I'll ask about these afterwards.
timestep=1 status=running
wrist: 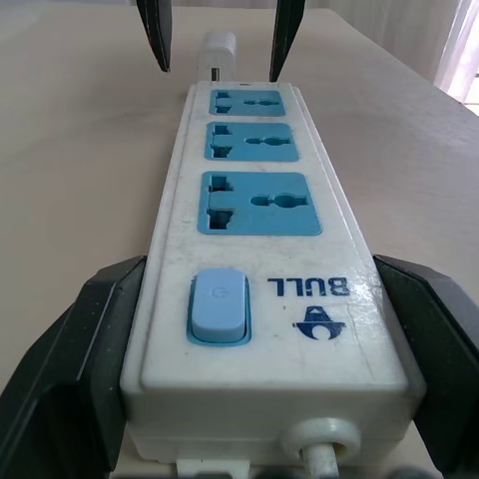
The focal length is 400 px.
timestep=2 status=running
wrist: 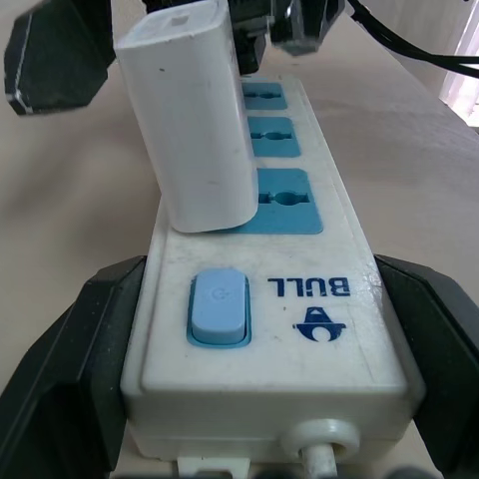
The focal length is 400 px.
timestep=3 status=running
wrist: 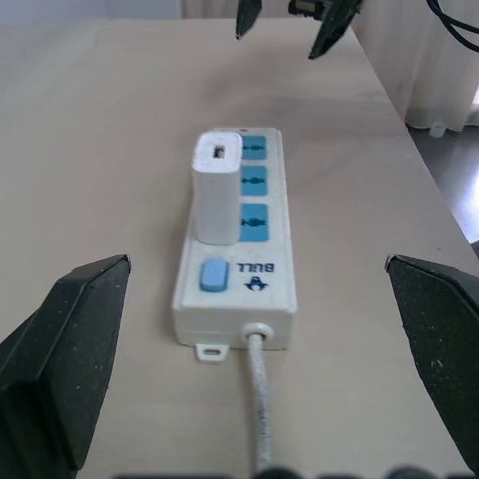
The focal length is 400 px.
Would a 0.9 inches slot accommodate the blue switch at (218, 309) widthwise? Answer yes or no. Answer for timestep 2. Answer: Yes
